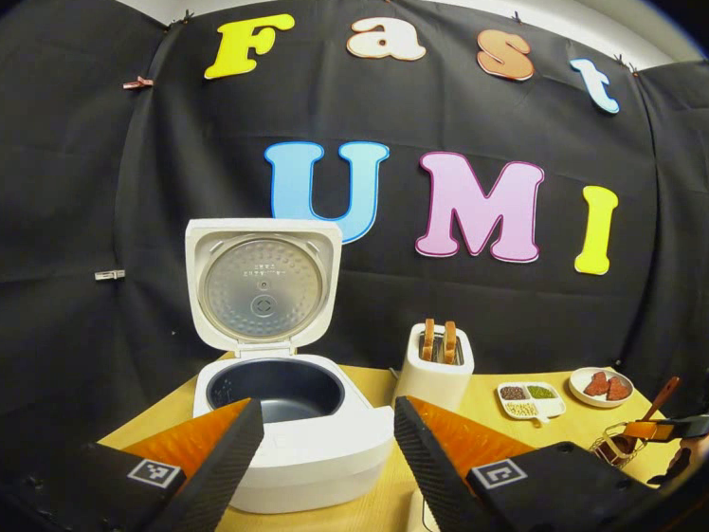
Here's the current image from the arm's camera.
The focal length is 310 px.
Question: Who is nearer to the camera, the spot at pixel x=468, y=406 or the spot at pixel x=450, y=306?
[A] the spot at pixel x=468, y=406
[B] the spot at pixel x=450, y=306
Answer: A

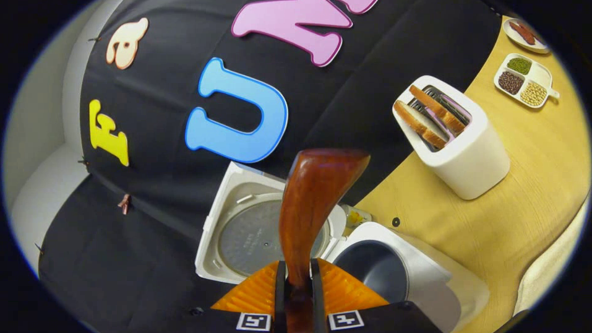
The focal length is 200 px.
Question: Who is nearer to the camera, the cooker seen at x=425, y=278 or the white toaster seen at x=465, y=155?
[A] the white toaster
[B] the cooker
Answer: B

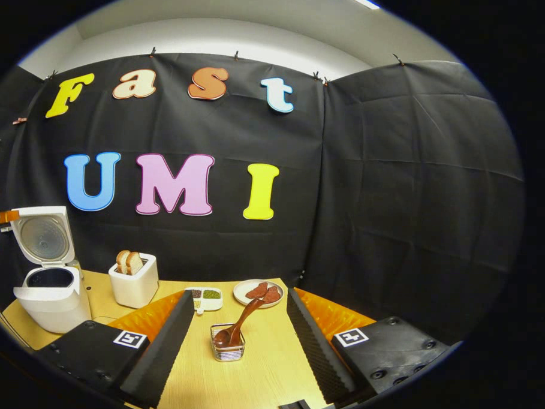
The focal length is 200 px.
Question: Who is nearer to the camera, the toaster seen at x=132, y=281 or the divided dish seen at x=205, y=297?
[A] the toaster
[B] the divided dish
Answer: A

